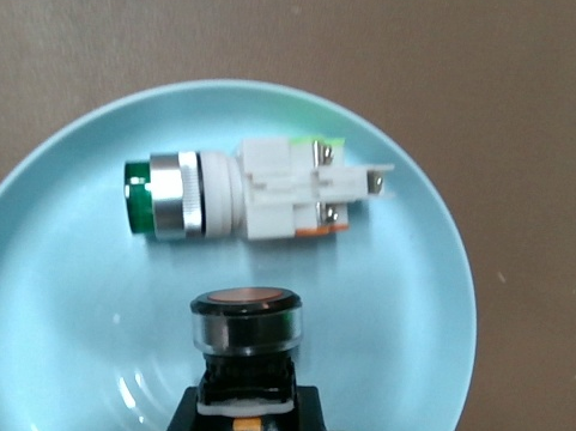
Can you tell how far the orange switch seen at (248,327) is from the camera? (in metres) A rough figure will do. 0.14 m
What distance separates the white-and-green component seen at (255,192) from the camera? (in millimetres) 140 mm
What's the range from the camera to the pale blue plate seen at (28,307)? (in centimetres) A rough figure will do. 15 cm
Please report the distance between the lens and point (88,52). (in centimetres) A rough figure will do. 16 cm
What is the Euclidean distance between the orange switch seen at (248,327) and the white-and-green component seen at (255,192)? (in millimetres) 40 mm
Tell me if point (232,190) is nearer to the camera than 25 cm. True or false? true
